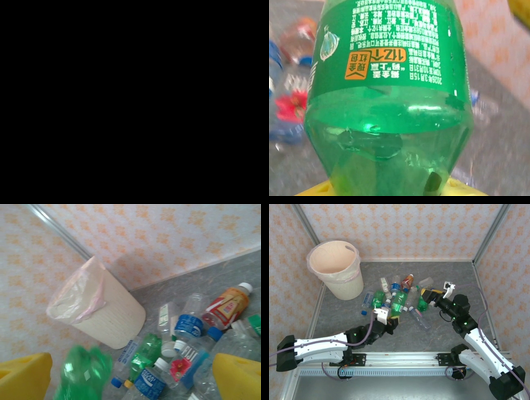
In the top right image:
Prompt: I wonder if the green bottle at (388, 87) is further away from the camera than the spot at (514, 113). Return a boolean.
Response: False

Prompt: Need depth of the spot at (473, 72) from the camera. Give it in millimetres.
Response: The depth is 621 mm.

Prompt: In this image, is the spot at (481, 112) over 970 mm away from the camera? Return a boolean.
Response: False

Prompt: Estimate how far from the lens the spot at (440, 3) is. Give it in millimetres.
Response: 75 mm.

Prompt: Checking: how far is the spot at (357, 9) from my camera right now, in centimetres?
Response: 6.8 cm, roughly.

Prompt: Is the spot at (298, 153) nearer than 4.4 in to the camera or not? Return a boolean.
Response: False

